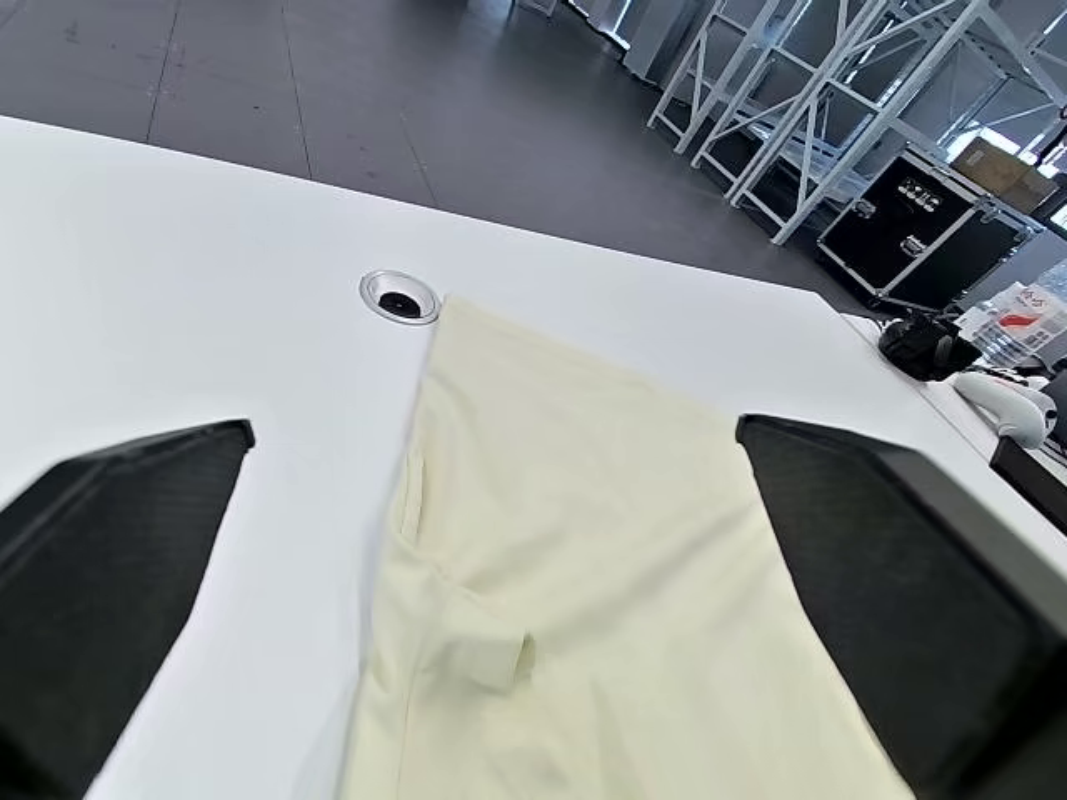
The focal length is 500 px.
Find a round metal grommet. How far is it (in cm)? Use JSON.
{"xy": [394, 295], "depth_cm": 38.0}
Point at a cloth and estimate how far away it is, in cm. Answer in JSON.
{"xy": [594, 634], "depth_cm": 25.8}
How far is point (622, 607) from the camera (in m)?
0.28
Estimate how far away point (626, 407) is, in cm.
40.6
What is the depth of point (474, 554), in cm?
26.2
